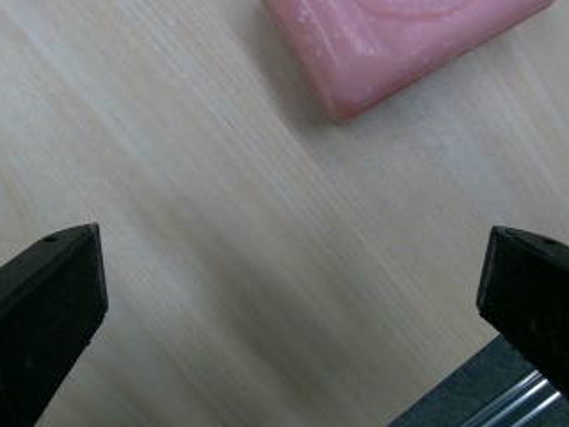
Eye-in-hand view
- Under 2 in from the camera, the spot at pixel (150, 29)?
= nope
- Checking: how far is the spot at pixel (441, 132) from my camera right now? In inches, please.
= 5.5
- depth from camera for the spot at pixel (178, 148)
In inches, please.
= 5.1
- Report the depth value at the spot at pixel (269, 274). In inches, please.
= 5.4
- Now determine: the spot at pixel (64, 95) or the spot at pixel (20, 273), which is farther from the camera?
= spot at pixel (64, 95)
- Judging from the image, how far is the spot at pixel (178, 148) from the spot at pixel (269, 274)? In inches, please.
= 2.1
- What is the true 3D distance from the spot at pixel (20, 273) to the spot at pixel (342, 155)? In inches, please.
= 4.0
